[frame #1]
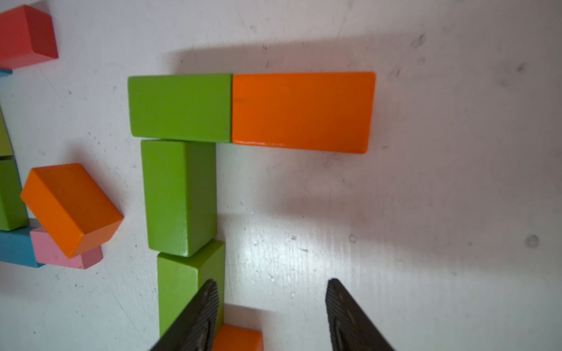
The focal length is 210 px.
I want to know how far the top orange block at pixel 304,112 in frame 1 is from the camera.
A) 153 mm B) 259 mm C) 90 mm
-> C
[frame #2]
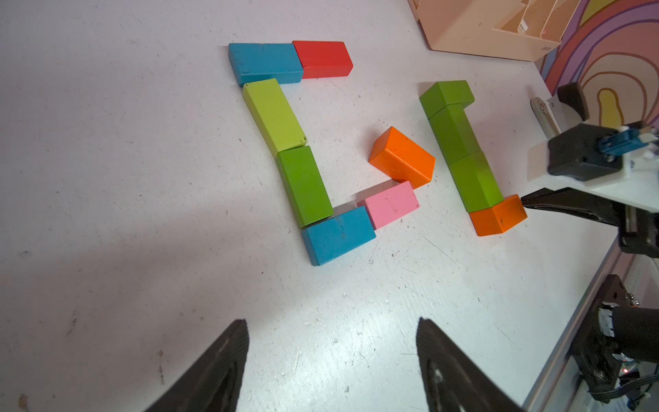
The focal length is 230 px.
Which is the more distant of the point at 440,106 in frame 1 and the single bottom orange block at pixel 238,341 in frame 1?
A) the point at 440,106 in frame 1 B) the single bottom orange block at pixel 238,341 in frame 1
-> B
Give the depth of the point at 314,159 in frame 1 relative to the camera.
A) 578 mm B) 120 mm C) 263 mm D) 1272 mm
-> B
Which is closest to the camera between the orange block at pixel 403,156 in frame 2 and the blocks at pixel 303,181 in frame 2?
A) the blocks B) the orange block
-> A
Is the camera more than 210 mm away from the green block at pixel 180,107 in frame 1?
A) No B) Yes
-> A
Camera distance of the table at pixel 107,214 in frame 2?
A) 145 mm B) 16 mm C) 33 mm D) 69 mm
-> A
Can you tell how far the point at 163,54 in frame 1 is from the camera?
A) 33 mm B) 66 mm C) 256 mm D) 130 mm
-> D
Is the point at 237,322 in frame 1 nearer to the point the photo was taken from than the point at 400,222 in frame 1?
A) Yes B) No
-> B
